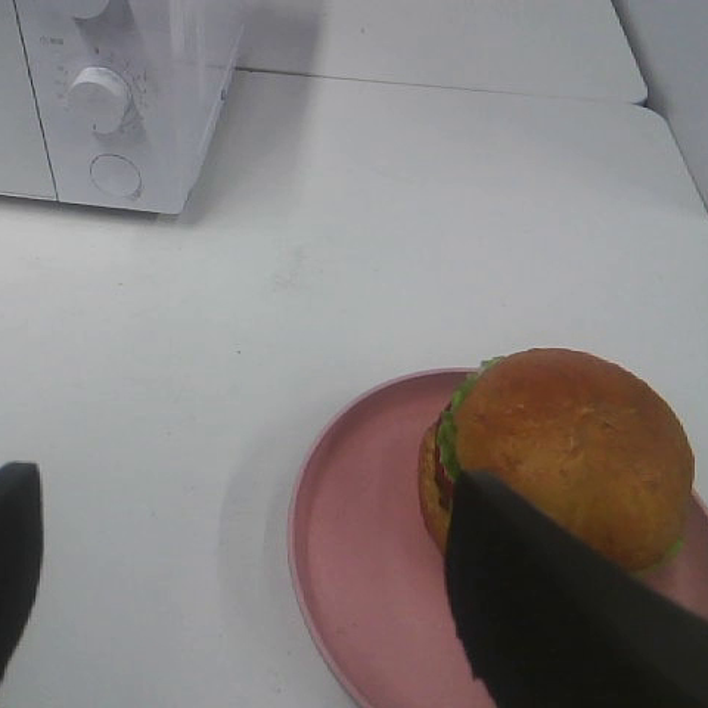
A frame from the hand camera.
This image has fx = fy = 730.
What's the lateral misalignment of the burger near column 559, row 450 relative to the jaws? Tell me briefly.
About 0.121 meters to the right.
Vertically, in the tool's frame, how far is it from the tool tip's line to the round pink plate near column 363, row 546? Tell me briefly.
0.164 meters down relative to the gripper axis.
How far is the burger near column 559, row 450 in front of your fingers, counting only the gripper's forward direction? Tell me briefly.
Estimated 0.146 meters.
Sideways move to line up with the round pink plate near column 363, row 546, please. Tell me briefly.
From here, 0.060 meters to the right.
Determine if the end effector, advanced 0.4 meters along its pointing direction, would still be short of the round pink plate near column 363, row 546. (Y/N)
N.
